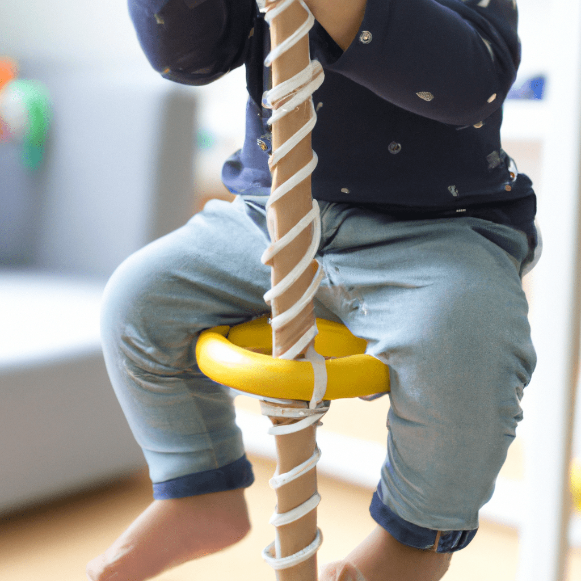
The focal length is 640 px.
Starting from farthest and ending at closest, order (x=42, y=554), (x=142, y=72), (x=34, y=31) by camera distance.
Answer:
(x=34, y=31)
(x=142, y=72)
(x=42, y=554)

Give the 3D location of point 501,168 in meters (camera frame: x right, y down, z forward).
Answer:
(0.18, -0.10, 0.54)

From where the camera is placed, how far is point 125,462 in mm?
1074

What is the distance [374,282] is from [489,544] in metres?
0.69

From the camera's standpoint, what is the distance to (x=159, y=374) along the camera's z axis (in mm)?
564

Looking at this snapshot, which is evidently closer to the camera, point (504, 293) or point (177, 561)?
point (504, 293)

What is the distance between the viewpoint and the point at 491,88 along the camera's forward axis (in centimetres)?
45

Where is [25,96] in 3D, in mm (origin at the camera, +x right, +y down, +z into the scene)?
(-528, -387, 1274)

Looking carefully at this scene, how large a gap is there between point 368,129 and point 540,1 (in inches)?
27.8

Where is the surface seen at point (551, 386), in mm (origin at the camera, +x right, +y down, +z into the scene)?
(305, 112, 745)

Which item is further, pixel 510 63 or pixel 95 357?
pixel 95 357

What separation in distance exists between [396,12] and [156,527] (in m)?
0.46

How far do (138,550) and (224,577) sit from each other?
1.09ft

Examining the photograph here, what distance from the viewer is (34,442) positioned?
94 centimetres

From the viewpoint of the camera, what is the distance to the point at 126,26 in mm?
1619

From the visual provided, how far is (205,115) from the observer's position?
1281 millimetres

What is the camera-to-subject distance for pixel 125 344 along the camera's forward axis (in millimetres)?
550

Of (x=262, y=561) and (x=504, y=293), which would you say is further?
(x=262, y=561)

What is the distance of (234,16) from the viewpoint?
539 millimetres

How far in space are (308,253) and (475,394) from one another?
15 cm

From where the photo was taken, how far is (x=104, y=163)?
3.94 feet

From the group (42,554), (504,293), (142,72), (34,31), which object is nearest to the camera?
(504,293)

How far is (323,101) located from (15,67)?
1174 mm
